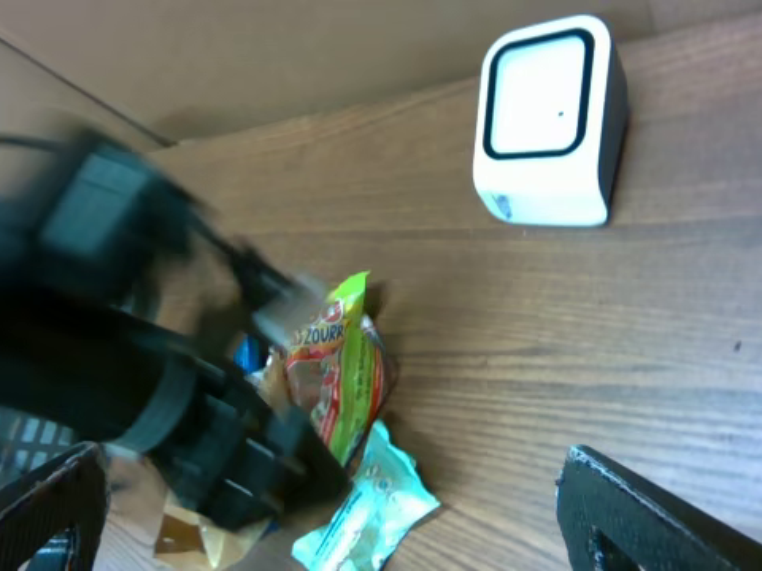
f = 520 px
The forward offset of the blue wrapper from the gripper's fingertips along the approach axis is 20.3 centimetres.
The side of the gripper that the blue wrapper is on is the right.
